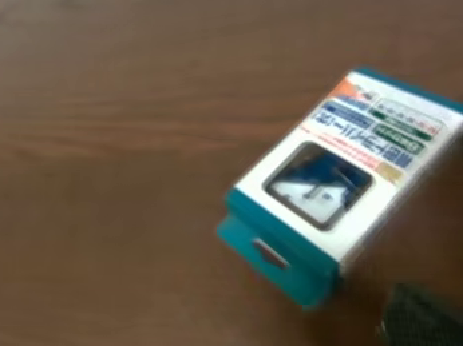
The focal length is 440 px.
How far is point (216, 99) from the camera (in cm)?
34.9
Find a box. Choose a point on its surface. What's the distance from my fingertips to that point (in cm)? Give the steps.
Where the fingertips would meet: at (169, 317), depth ≈ 9.5 cm
Box: at (324, 187), depth ≈ 25.1 cm
Ahead = object depth - fingertip depth = 25.1 - 9.5 = 15.6 cm
Right of the fingertips ≈ 9.0 cm
Down from the fingertips ≈ -1.8 cm
Straight-line distance = √(ahead² + right² + down²) = √(15.6² + 9.0² + (-1.8)²) = 18.1 cm
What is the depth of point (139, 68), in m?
0.407
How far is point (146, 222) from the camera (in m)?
0.302
